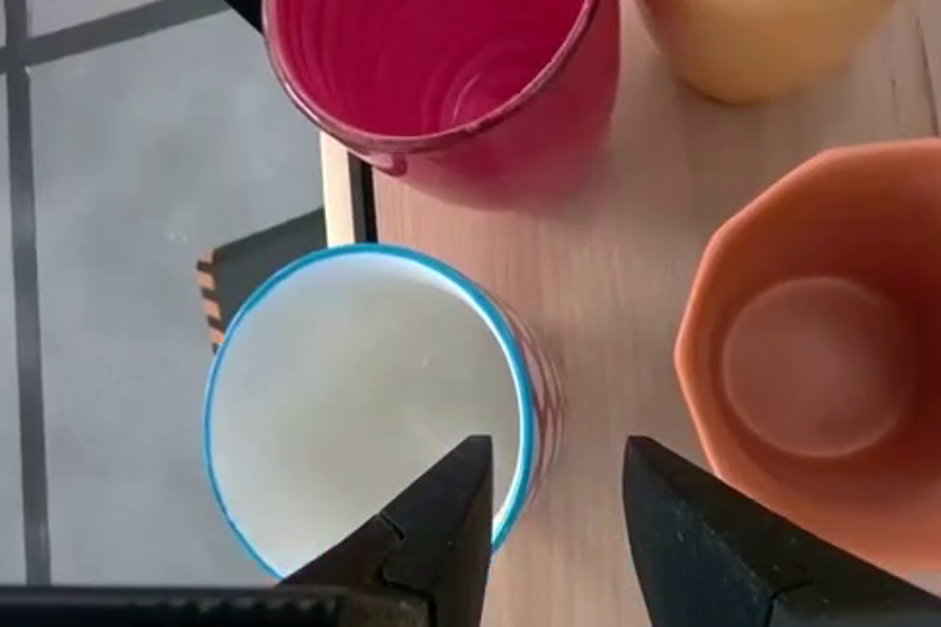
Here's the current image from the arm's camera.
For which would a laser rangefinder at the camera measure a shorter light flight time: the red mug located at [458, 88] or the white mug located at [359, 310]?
the white mug
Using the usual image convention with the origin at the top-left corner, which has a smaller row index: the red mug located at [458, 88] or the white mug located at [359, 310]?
the red mug
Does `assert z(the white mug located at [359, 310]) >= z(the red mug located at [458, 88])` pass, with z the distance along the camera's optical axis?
no
